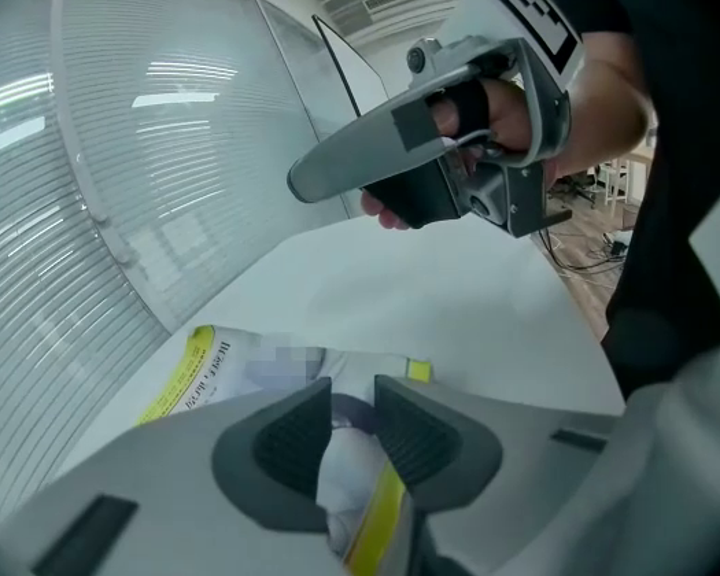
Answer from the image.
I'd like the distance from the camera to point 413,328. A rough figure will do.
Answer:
Around 19cm.
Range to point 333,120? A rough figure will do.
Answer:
Maybe 110cm.
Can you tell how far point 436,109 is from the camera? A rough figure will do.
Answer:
7cm from the camera.
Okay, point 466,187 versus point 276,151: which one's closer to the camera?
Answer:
The closer one is point 466,187.
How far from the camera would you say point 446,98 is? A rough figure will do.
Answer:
7cm.
